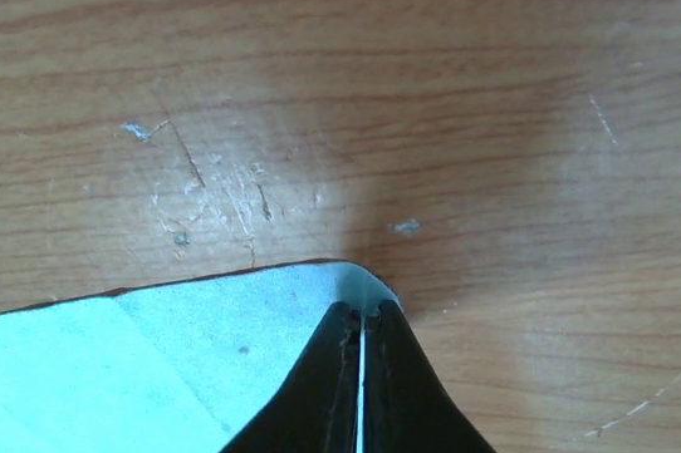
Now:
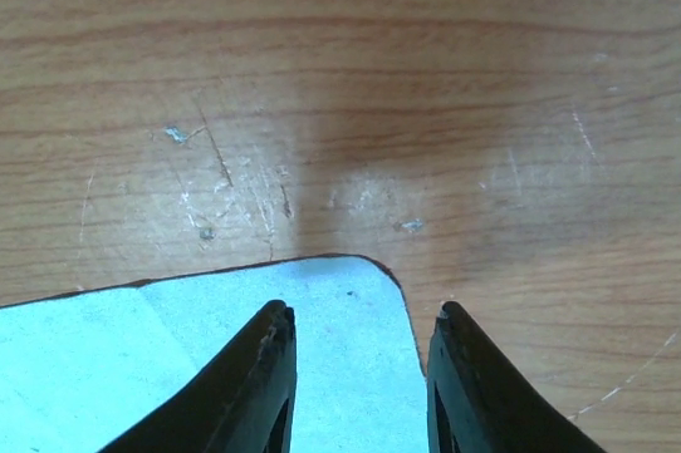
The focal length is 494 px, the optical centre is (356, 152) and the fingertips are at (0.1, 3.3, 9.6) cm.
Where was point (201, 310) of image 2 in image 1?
[182, 320]
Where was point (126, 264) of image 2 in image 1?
[99, 272]
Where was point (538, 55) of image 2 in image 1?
[546, 27]
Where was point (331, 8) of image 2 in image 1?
out of view
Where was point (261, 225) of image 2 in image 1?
[240, 228]
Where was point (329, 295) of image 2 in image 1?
[319, 304]
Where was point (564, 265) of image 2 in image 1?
[582, 269]
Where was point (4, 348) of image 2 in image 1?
out of view
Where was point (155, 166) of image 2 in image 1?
[118, 166]
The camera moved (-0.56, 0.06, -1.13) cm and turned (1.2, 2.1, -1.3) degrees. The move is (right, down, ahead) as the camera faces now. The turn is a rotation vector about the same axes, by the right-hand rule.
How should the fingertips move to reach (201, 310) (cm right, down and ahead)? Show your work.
Same point in image 1: (182, 320)
Lens distortion: small
With the camera's turn undone = (182, 320) rotated by (-1.2, -2.1, 1.3) degrees = (156, 330)
Shift in x = 156 - 201 = -45 px
Pixels from centre = 156 - 356 = -200 px
Depth = (focal length * move right - pixels from centre * move ahead) / shift = (494 * (-0.56) - (-200) * (-1.13)) / (-45) = (-276.64 - 226) / (-45) = -502.64 / (-45) = 11.2 cm
Right of the camera = (x - centre x) * depth / focal length = (201 - 356) * 11.2 / 494 = -3.5 cm
Down from the camera = (y - centre y) * depth / focal length = (310 - 152) * 11.2 / 494 = 3.6 cm
Offset = (right, down, depth) - fingertips = (-3.5, 3.6, 11.2) - (0.1, 3.3, 9.6) = (-3.6, 0.3, 1.6) cm
If I closed now, would that point be between the fingertips? maybe
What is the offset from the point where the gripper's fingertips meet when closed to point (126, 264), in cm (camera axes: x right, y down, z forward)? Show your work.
Same point in image 1: (99, 272)
Lens distortion: small
With the camera's turn undone = (99, 272) rotated by (-1.2, -2.1, 1.3) degrees = (71, 279)
Shift in x = 71 - 126 = -55 px
Pixels from centre = 71 - 356 = -285 px
Depth = (focal length * move right - pixels from centre * move ahead) / shift = (494 * (-0.56) - (-285) * (-1.13)) / (-55) = (-276.64 - 322.05) / (-55) = -598.69 / (-55) = 10.9 cm
Right of the camera = (x - centre x) * depth / focal length = (126 - 356) * 10.9 / 494 = -5.1 cm
Down from the camera = (y - centre y) * depth / focal length = (264 - 152) * 10.9 / 494 = 2.5 cm
Offset = (right, down, depth) - fingertips = (-5.1, 2.5, 10.9) - (0.1, 3.3, 9.6) = (-5.2, -0.8, 1.3) cm
If I closed now, would that point be between the fingertips? no
